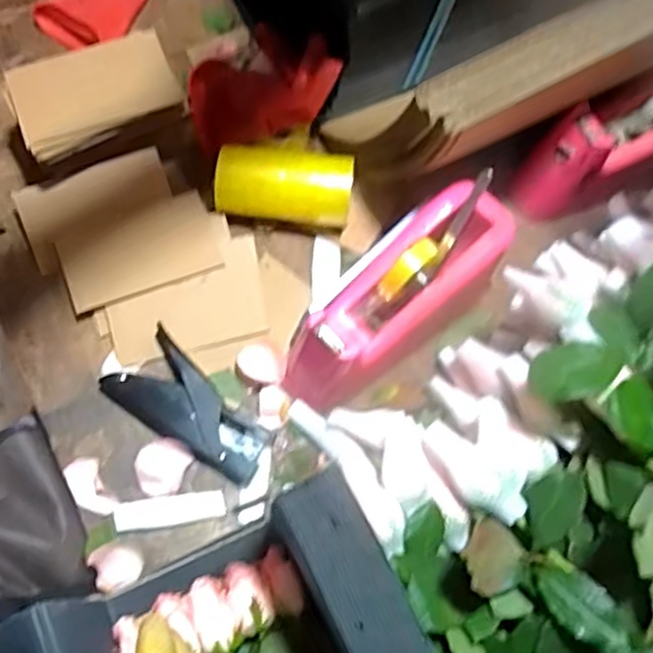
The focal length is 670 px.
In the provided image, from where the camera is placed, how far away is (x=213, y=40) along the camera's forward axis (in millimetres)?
701

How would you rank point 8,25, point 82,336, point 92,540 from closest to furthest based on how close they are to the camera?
point 92,540 < point 82,336 < point 8,25

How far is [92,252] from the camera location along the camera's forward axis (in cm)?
58.0

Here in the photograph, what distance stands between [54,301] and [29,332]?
1.42 inches

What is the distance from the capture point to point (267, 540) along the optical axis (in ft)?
1.661

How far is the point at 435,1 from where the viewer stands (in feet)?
2.010

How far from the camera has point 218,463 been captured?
0.532m

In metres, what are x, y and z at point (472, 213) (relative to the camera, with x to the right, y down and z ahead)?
(0.108, -0.084, 0.554)

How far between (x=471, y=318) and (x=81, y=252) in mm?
354

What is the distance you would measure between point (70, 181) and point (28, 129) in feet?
0.185

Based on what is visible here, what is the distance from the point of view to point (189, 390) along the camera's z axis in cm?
54.9

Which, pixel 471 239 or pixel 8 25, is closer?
pixel 471 239

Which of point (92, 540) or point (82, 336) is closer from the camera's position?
point (92, 540)

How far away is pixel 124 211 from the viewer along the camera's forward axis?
0.598 m

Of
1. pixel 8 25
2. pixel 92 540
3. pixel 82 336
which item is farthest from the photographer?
pixel 8 25

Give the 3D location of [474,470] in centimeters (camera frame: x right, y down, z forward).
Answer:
(9.2, 9.7, 45.0)

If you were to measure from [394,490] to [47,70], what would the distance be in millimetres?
458

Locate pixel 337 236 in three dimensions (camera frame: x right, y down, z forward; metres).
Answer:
(0.003, -0.080, 0.636)

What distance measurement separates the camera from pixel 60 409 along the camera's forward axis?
1.828 ft

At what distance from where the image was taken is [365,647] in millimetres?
344

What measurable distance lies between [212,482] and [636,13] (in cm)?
46.8
